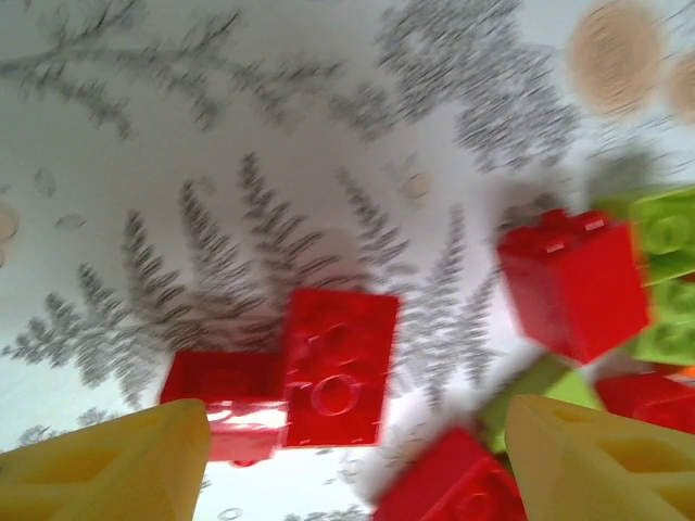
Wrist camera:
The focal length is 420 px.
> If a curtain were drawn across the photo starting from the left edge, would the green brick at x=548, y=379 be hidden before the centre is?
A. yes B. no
B
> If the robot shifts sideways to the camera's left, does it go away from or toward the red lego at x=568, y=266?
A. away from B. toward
A
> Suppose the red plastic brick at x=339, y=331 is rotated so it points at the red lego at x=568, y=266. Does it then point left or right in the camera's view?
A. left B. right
B
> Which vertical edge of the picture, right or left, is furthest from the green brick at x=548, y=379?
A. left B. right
A
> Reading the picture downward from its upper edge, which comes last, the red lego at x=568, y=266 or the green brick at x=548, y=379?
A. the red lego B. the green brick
B
